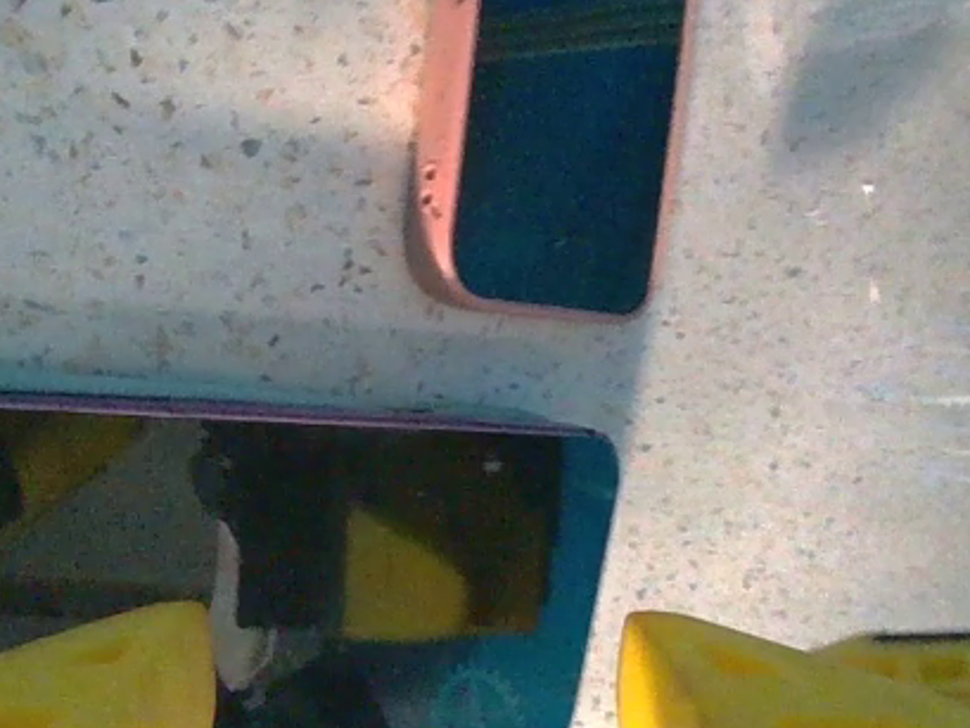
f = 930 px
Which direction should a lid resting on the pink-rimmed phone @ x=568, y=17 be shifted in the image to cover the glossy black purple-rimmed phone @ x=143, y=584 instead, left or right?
Left.
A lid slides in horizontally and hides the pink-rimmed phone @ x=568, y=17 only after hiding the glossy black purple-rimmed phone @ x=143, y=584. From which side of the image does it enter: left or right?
Left.
